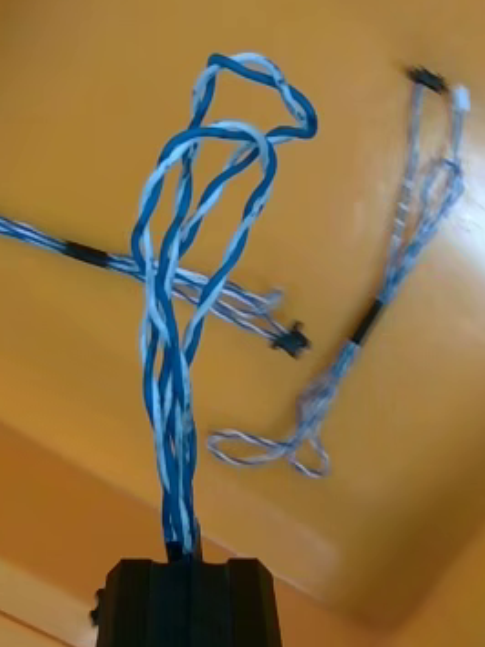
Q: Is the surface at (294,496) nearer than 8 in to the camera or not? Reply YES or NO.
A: NO.
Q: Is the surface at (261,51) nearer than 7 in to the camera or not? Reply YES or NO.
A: NO.
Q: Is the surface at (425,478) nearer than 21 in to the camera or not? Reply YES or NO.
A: YES.
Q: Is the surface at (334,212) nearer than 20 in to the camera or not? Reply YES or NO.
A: YES.
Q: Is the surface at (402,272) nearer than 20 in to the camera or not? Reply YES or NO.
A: YES.
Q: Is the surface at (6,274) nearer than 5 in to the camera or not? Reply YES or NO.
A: NO.
